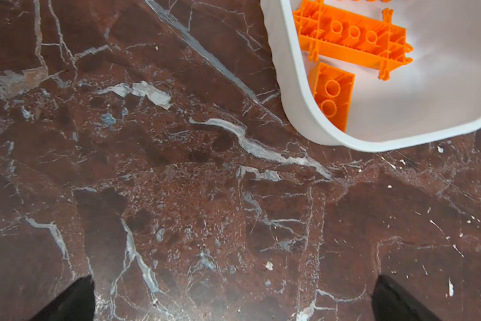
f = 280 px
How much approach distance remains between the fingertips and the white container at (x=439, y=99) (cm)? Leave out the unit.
16
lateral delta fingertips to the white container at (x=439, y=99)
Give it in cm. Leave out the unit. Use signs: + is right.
18
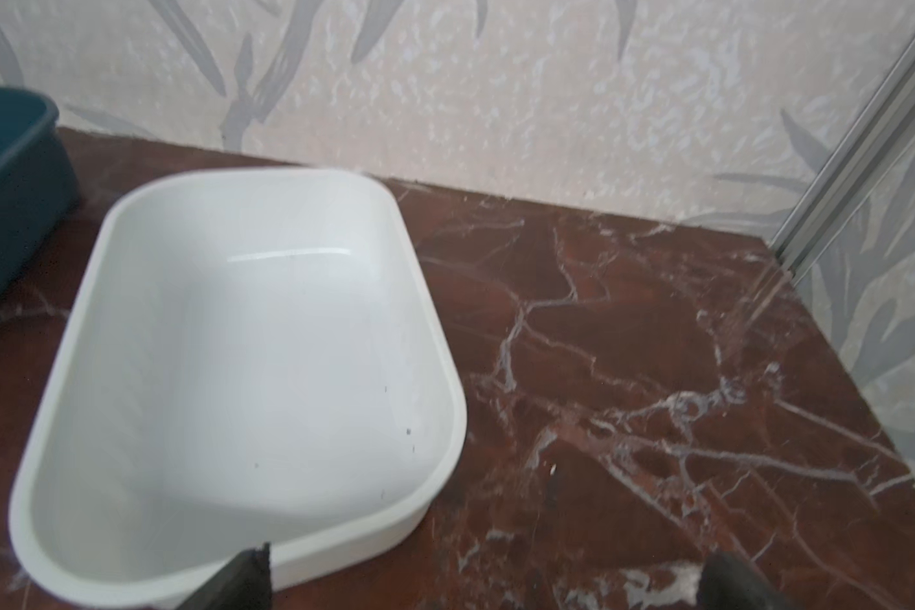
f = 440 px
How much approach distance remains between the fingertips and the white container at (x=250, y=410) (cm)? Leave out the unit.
14
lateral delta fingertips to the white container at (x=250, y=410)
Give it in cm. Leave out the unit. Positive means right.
-13
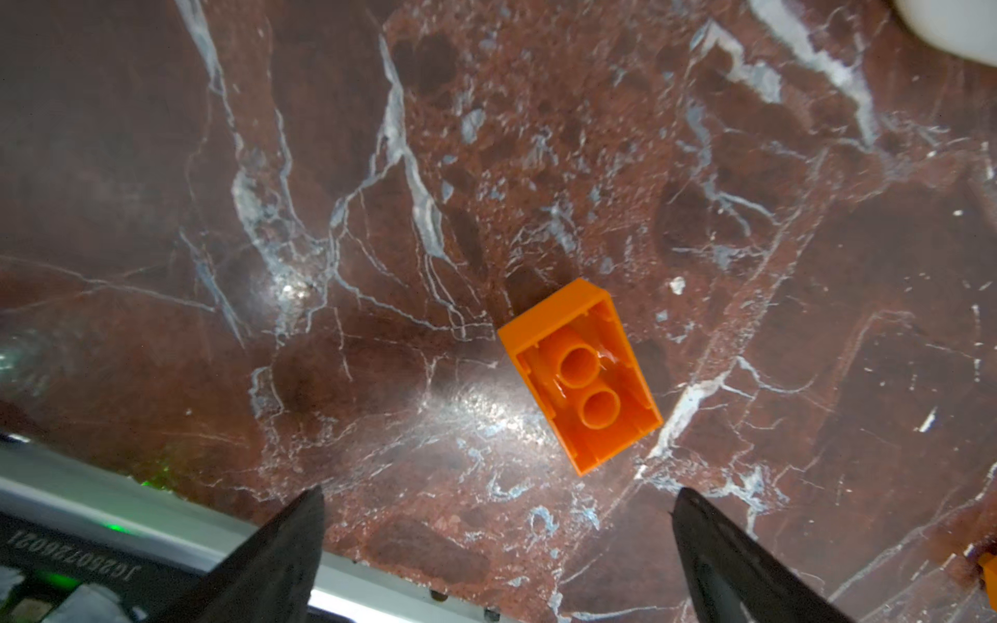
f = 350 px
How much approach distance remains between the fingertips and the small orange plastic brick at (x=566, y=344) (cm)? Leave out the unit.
2
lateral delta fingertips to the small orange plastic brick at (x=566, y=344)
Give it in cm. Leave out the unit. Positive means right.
2
